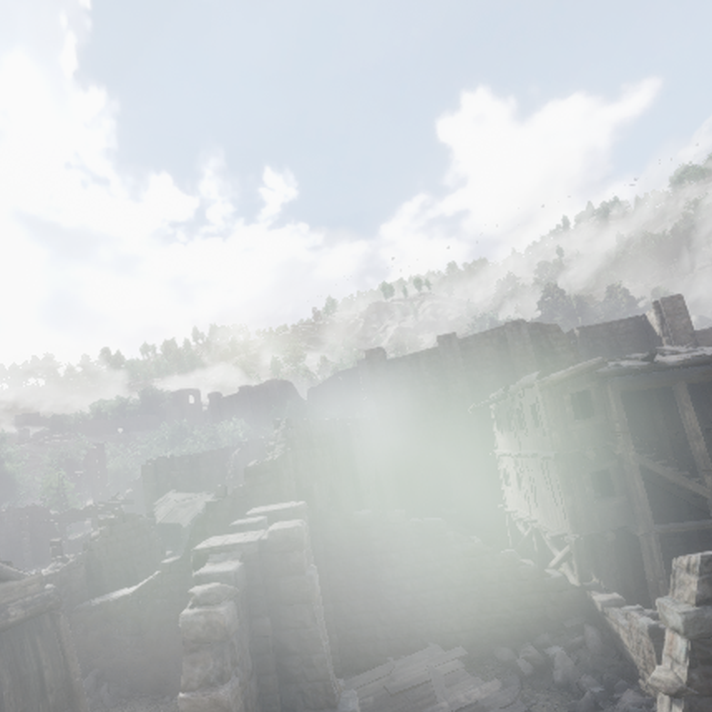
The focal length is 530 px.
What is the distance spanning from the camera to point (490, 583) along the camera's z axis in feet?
60.3

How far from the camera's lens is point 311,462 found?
2115 cm

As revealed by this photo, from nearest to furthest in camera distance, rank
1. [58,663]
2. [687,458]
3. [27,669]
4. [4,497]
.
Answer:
[27,669] → [58,663] → [687,458] → [4,497]

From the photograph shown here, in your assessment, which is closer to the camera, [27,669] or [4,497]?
[27,669]

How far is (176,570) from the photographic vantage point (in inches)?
713

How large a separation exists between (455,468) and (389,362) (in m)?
8.32

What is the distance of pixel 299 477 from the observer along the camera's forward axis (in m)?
19.6

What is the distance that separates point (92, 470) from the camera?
2328 inches

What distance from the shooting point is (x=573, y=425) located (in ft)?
64.9

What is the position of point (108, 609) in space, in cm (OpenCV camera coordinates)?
(-925, 956, 1856)

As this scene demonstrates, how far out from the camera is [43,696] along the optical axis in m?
9.82

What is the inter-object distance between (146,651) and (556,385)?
693 inches

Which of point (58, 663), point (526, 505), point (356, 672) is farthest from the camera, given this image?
point (526, 505)

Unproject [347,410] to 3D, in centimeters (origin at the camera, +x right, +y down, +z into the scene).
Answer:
(-120, 640, 5913)

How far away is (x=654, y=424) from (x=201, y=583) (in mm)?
19088

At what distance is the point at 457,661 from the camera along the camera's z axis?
15920mm

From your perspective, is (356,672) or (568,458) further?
(568,458)

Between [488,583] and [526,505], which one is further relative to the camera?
[526,505]

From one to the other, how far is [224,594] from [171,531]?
31811 mm

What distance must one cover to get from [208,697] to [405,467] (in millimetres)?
29111

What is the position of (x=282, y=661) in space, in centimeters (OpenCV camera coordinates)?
(-139, 574, 959)

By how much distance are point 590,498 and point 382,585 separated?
7809mm

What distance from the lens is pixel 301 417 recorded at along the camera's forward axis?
173 ft
